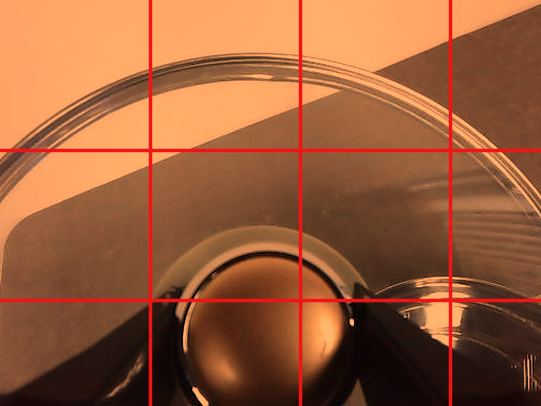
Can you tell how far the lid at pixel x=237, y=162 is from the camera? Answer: about 692 millimetres
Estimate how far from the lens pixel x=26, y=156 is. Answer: about 167 millimetres
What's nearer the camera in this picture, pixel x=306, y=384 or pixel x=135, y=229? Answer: pixel x=306, y=384
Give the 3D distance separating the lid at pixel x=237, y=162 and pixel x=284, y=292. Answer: about 590 millimetres
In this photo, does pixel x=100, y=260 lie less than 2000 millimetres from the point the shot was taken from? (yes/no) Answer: yes
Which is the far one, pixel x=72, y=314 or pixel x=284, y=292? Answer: pixel x=72, y=314
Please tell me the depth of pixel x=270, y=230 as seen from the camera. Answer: about 124 millimetres
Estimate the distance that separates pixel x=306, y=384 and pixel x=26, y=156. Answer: about 125 millimetres
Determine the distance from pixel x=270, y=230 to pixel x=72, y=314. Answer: about 578 millimetres
